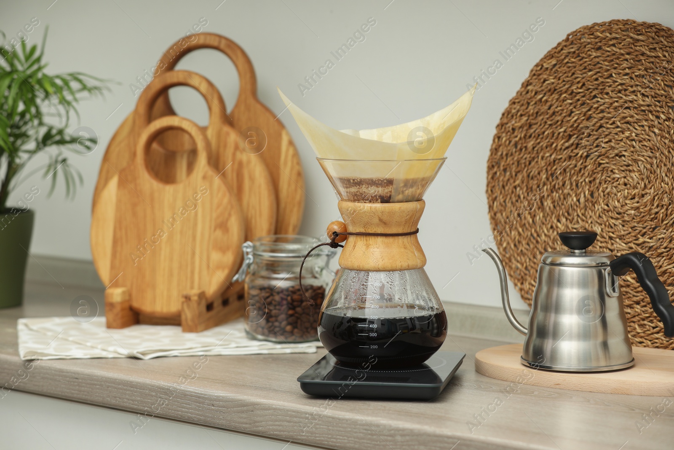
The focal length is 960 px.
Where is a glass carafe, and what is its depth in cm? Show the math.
Position in the image: (381, 268)
Edges: (381, 160), (381, 367)
Apparent span = 367 - 160 = 207 px
Actual span: about 21.2 cm
Distance from the camera = focal length * actual span / apparent span = 960 * 21.2 / 207 = 98.3 cm
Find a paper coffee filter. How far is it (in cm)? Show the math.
Position in the image: (385, 138)
Edges: (306, 139), (458, 129)
Apparent span = sqrt((458 - 306)^2 + (139 - 129)^2) = 152 px
Actual span: about 15.6 cm
Distance from the camera = focal length * actual span / apparent span = 960 * 15.6 / 152 = 98.5 cm
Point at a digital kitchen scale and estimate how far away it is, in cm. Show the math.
Position in the image: (381, 378)
Edges: (300, 382), (455, 372)
Apparent span = sqrt((455 - 300)^2 + (382 - 372)^2) = 155 px
Actual span: about 15.5 cm
Distance from the camera = focal length * actual span / apparent span = 960 * 15.5 / 155 = 96.0 cm
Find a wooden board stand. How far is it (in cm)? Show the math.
Position in the image: (187, 317)
Edges: (105, 310), (242, 311)
Apparent span = sqrt((242 - 105)^2 + (311 - 310)^2) = 137 px
Actual span: about 17.8 cm
Distance from the camera = focal length * actual span / apparent span = 960 * 17.8 / 137 = 124.7 cm
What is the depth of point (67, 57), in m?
1.565
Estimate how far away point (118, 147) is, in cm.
137.2
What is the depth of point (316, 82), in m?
1.326
